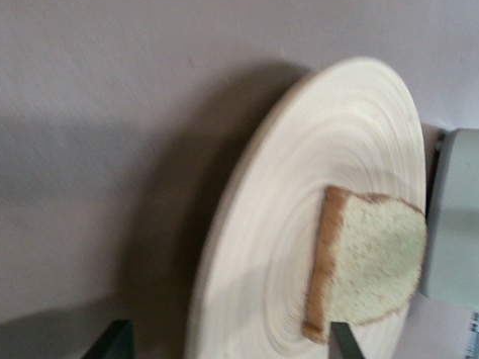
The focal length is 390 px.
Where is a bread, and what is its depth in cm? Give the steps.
Pixel: (371, 238)
Edge pixels: (357, 325), (379, 194)
Apparent size = sqrt((379 - 357)^2 + (325 - 194)^2) = 133 px
Real size ≈ 10.0 cm
Depth = focal length * real size / apparent size = 390 * 10.0 / 133 = 29.3 cm
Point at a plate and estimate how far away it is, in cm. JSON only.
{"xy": [345, 128], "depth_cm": 26.4}
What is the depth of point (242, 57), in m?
0.215
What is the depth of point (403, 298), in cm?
35.5
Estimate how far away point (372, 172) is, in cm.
31.5
